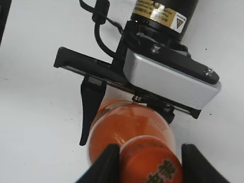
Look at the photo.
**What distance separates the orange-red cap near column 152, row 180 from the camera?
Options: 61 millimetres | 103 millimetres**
103 millimetres

